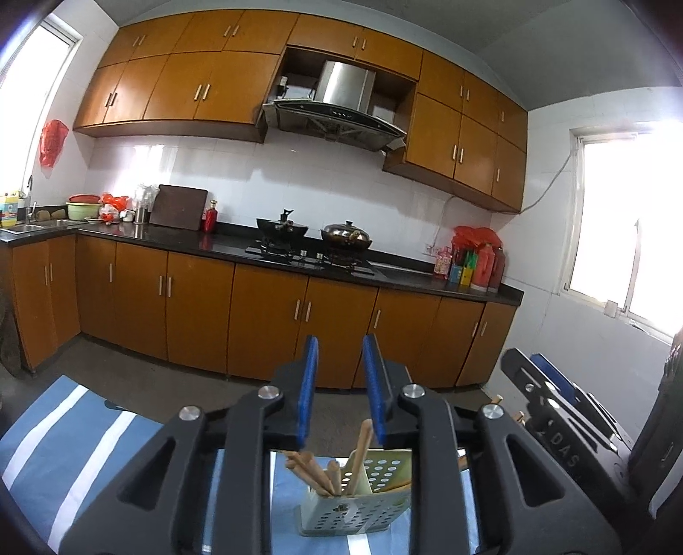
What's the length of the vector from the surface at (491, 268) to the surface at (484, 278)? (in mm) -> 90 mm
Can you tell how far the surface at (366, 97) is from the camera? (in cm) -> 137.6 cm
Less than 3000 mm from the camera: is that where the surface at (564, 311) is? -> yep
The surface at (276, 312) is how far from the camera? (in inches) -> 51.7 in
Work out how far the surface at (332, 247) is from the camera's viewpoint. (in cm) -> 156.2 cm
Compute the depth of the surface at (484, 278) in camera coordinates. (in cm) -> 173.8 cm
